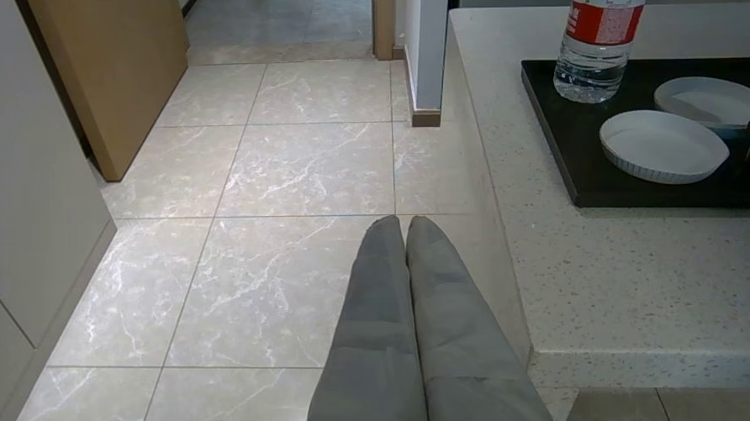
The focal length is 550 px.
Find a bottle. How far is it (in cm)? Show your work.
Location: (604, 53)
Edge pixels: (568, 17), (634, 32)
Size in pixels = √((634 - 568)² + (32 - 17)²) = 68 px
Physical size ≈ 6.2 cm
Distance from the camera = focal length × physical size / size in pixels = 550 × 6.2 / 68 = 50.1 cm
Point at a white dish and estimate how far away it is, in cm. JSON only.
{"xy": [664, 149], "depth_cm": 48.2}
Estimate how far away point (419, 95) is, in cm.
223.0
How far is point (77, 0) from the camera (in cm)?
177.7
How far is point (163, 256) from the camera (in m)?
1.74
